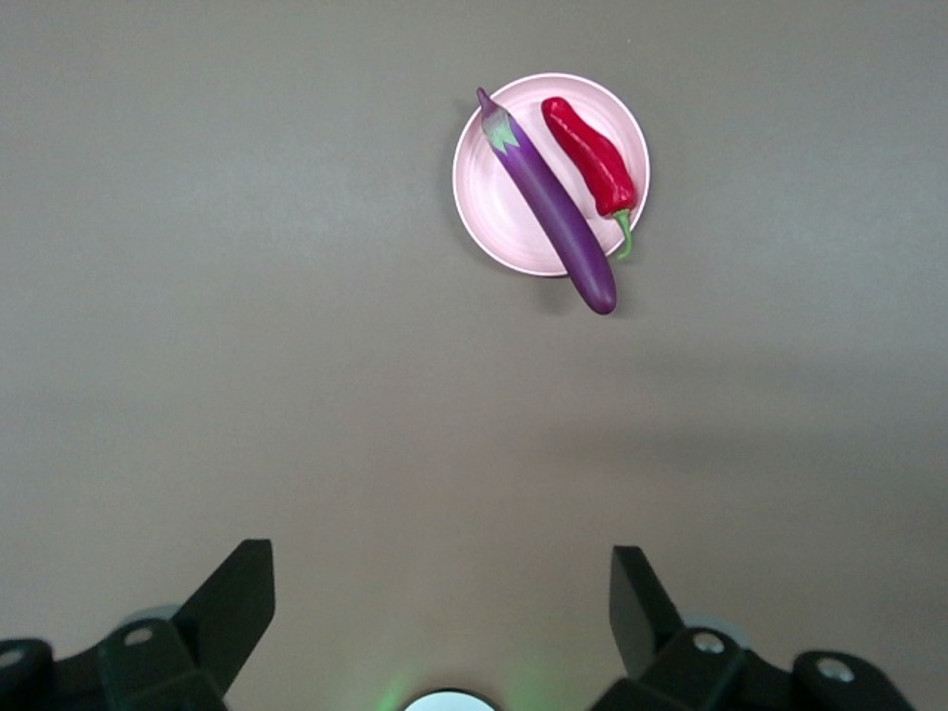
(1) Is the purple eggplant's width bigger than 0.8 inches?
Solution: yes
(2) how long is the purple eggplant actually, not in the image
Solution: around 9.9 inches
